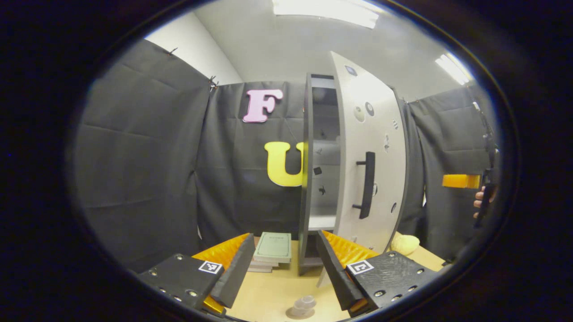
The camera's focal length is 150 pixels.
<question>Who is nearer to the camera, point 315,110 or point 195,129?
a: point 315,110 b: point 195,129</question>
<answer>a</answer>
<question>Who is nearer to the camera, point 271,220 or point 317,144?
a: point 317,144 b: point 271,220</question>
<answer>a</answer>
<question>Who is nearer to the camera, point 181,187 or point 274,66?
a: point 181,187 b: point 274,66</question>
<answer>a</answer>
